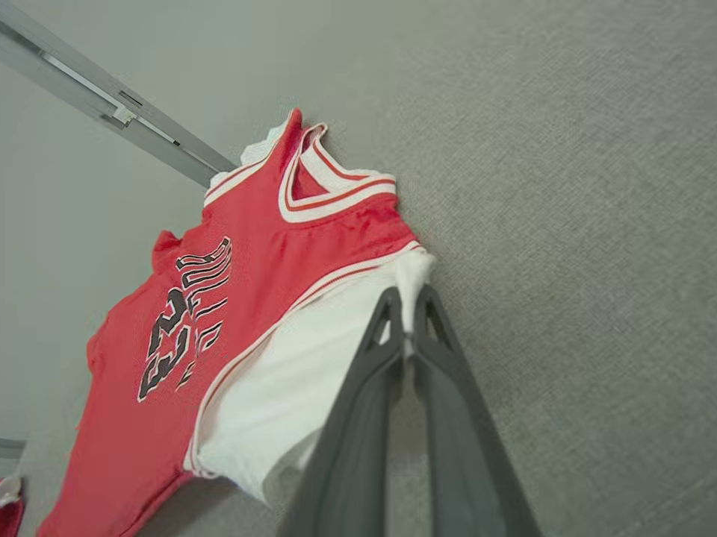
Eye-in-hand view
- Which is closer to the camera if you compare the spot at (x=700, y=310) and the spot at (x=677, y=140)?
- The spot at (x=700, y=310)
- How far into the scene is the spot at (x=163, y=158), counting from the camera in cm? No need to be exact.
- 72 centimeters
- delta depth the spot at (x=674, y=103) vs the spot at (x=658, y=396) in cm? No need to be exact.
- 3 centimeters
